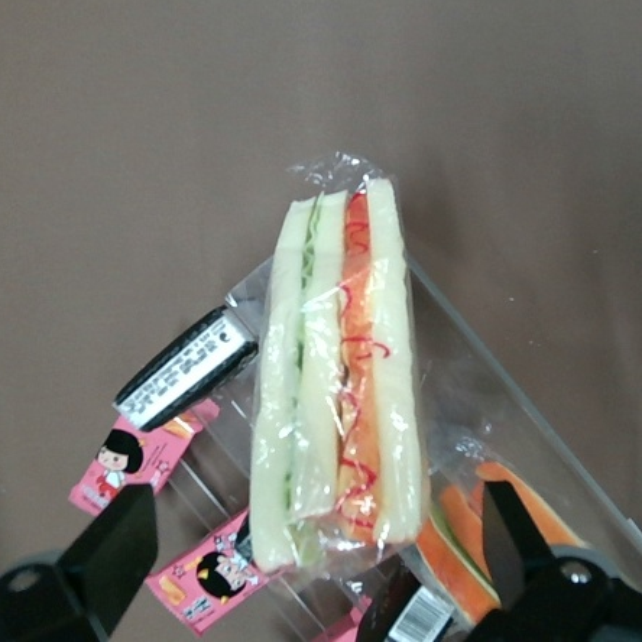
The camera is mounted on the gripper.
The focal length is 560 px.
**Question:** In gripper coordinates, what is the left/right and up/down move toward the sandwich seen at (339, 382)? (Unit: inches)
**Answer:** Right by 0.1 in / up by 0.9 in.

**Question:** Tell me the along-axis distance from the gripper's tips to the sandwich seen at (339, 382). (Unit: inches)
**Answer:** 1.0 in.

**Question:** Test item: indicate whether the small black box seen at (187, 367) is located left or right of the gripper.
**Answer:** Left.

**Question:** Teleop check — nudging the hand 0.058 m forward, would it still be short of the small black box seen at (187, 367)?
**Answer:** Yes.

